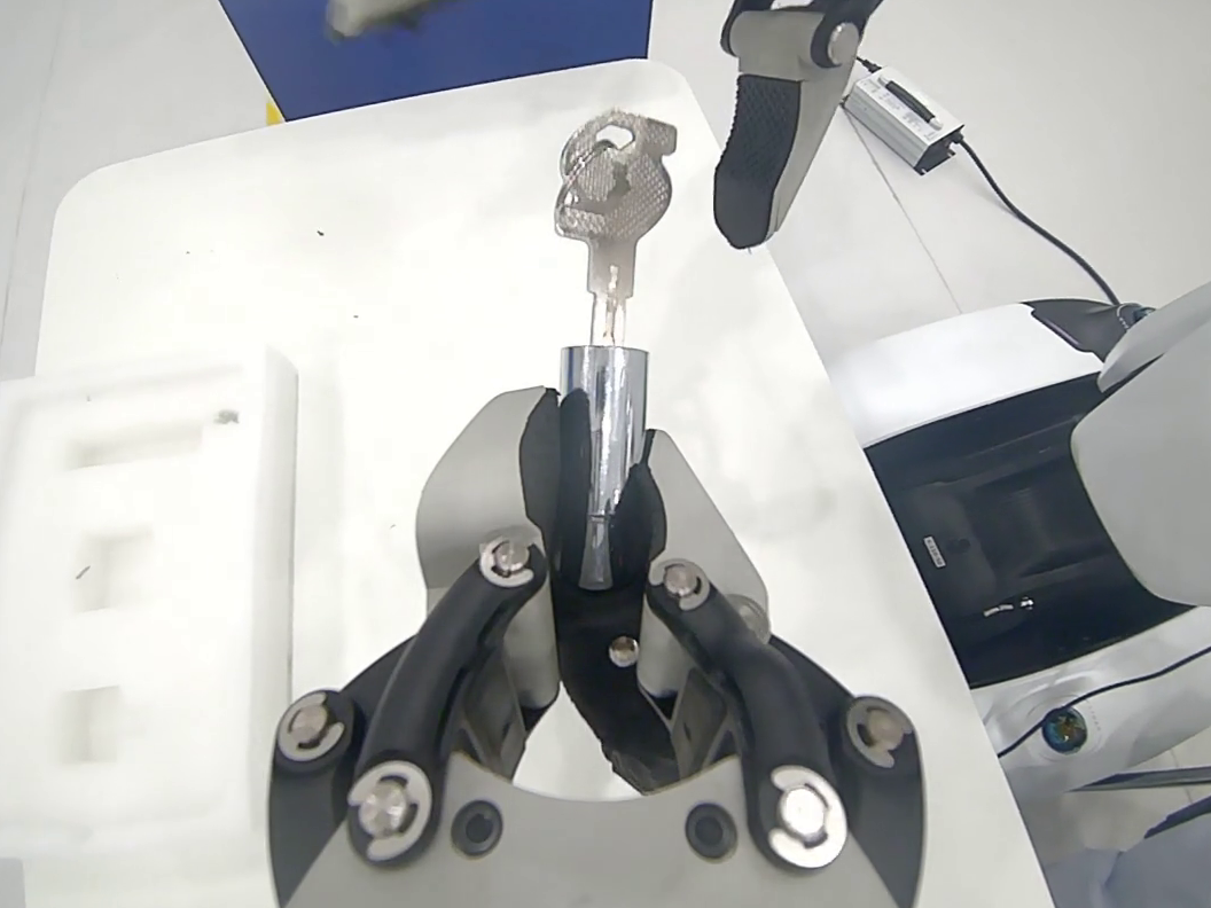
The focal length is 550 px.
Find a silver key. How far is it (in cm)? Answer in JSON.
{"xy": [617, 187], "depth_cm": 11.6}
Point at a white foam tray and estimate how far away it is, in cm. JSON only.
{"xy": [118, 628], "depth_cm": 31.2}
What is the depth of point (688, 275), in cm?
44.4
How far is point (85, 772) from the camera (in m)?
0.283
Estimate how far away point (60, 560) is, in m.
0.324
